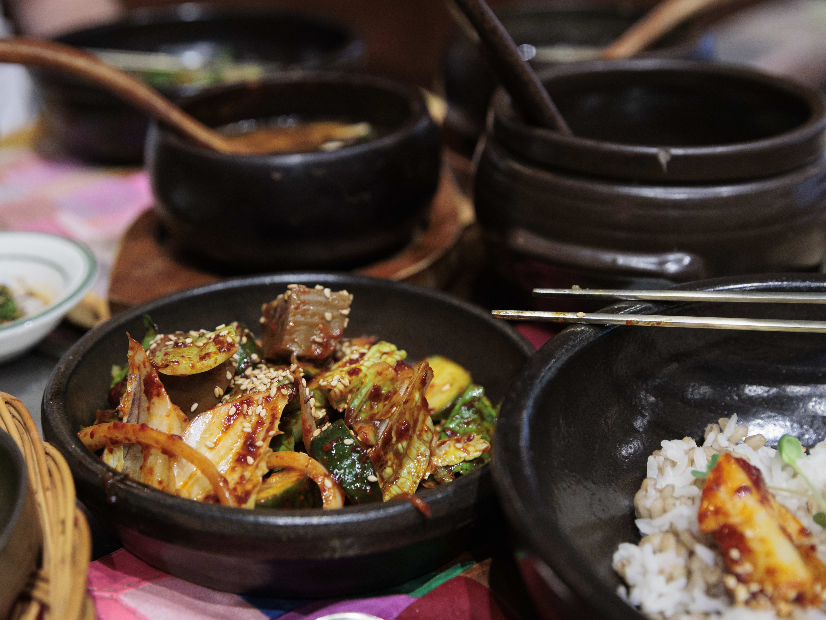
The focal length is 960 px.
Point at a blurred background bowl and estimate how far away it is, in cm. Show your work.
Location: (297, 184)
Edges: (156, 204), (438, 152)
Span in the image = √((438 − 156)² + (204 − 152)²) = 287 px
Real span ≈ 15.2 cm
Distance = focal length × real span ÷ span in the image = 960 × 15.2 ÷ 287 = 50.8 cm
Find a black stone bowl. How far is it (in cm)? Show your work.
Location: (284, 532)
Edges: (73, 472), (502, 396)
Span in the image = √((502 − 73)² + (472 − 396)²) = 436 px
Real span ≈ 15.2 cm
Distance = focal length × real span ÷ span in the image = 960 × 15.2 ÷ 436 = 33.5 cm
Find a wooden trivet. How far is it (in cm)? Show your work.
Location: (406, 264)
Edges: (111, 272), (471, 235)
Span in the image = √((471 − 111)² + (272 − 235)²) = 362 px
Real span ≈ 20.4 cm
Distance = focal length × real span ÷ span in the image = 960 × 20.4 ÷ 362 = 54.1 cm
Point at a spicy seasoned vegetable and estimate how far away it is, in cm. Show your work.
Location: (291, 413)
Edges: (99, 410), (495, 417)
Span in the image = √((495 − 99)² + (417 − 410)²) = 396 px
Real span ≈ 15.5 cm
Distance = focal length × real span ÷ span in the image = 960 × 15.5 ÷ 396 = 37.6 cm
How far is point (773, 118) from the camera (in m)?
0.496
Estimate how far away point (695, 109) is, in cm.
53.7
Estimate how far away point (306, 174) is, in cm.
48.7
